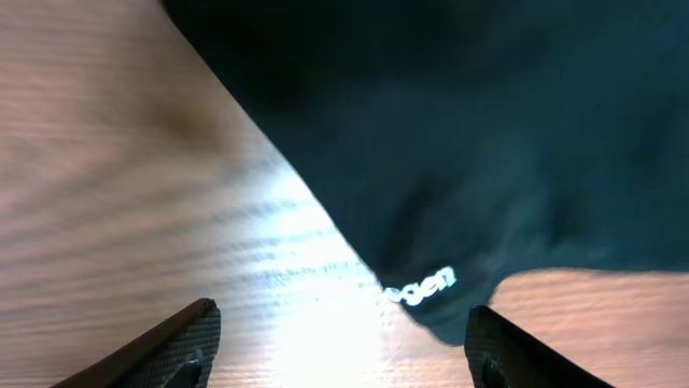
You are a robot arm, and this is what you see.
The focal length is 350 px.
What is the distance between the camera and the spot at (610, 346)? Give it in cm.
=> 20.4 cm
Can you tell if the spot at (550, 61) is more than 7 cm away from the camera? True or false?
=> true
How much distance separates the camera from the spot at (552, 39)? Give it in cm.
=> 11.7 cm
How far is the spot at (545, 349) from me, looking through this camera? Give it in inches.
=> 2.6 in
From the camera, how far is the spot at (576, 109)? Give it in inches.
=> 5.1 in
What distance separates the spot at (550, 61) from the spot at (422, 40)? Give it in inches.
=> 1.8 in
